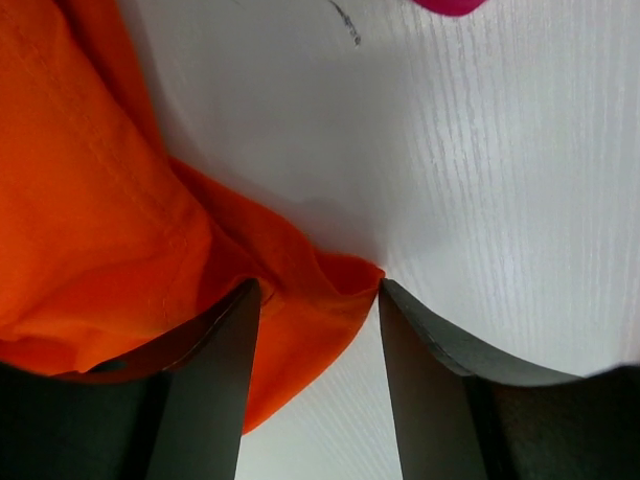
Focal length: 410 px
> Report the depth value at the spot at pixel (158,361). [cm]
7.7 centimetres.
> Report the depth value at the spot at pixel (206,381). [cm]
8.3 centimetres.
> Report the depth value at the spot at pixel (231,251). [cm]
14.2 centimetres.
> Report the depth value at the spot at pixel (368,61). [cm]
11.2 centimetres.
